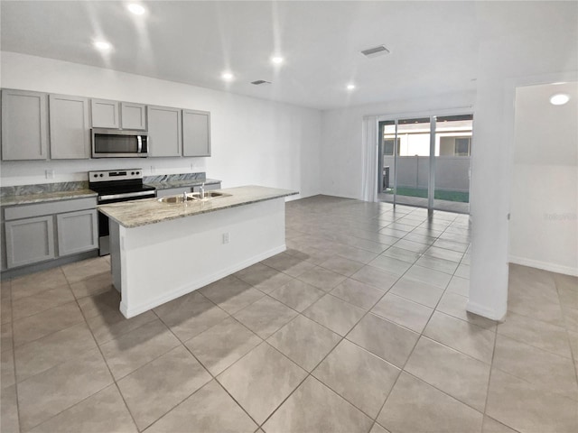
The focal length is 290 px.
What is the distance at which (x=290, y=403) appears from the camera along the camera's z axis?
1675mm

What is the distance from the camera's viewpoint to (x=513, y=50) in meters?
2.17

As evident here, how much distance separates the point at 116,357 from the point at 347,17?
136 inches

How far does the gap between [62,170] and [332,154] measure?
651 cm

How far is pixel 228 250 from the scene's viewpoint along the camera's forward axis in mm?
3391

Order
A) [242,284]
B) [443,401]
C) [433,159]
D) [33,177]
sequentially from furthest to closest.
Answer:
[433,159] > [33,177] > [242,284] > [443,401]

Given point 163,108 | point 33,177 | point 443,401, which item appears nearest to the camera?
point 443,401

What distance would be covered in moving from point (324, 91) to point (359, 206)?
9.44 feet

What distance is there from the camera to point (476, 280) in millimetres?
2555

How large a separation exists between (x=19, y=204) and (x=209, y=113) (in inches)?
127

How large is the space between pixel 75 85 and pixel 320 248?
4.12 m

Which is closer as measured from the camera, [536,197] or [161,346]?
[161,346]

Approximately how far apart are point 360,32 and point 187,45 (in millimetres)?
2001

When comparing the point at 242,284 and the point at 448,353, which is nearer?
the point at 448,353

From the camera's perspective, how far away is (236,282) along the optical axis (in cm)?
321

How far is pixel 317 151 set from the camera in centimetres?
886

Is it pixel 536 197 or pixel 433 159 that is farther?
pixel 433 159

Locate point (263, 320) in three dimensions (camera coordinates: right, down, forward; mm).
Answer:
(-219, 886, 2500)

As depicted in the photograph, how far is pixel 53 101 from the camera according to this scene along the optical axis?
11.9 feet

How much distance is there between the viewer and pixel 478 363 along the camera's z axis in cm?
197

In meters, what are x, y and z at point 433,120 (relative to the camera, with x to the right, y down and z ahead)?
(3.35, -2.23, 6.84)

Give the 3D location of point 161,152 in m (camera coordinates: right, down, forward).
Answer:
(-2.06, -1.04, 4.75)

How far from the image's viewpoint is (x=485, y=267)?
2.49 meters
